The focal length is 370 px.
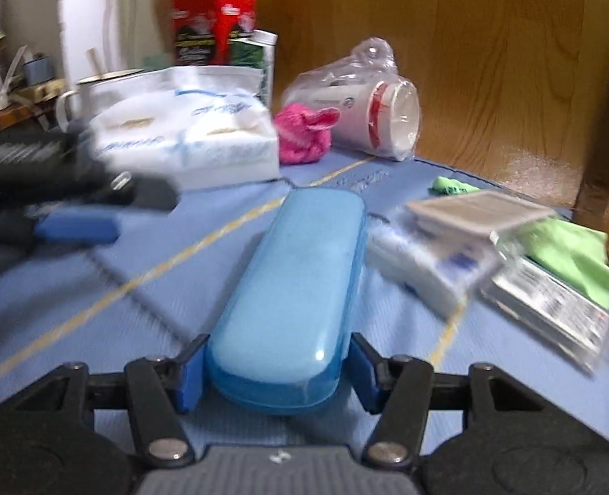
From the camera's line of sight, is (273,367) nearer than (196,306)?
Yes

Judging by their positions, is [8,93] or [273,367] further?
[8,93]

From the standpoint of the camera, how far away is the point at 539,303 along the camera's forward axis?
0.183 meters

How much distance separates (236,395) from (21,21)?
996mm

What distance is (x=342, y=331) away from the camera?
0.126m

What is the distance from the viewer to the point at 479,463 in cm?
5.0

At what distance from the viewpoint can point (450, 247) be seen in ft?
0.706

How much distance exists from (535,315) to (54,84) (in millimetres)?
812

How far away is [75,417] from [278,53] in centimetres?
55.1

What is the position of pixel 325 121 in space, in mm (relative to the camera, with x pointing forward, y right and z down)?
(326, 21, -115)

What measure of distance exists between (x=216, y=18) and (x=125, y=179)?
0.357 m

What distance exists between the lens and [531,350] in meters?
0.168

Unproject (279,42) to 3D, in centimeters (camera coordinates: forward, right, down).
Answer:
(49.4, -3.2, -30.6)

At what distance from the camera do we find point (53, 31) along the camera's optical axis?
20.79 inches

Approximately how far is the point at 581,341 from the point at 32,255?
354 mm

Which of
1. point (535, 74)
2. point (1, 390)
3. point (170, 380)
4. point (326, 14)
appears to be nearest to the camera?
point (170, 380)

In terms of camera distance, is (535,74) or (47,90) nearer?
(535,74)

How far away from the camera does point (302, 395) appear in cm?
11.0

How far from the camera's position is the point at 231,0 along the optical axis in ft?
1.260

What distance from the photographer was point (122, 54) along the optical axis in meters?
0.660

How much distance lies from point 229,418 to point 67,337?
0.098 meters

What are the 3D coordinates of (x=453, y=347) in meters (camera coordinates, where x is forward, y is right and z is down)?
(0.171, 0.075, 0.050)

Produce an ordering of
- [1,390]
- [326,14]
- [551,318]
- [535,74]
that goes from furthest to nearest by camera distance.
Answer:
1. [326,14]
2. [535,74]
3. [551,318]
4. [1,390]
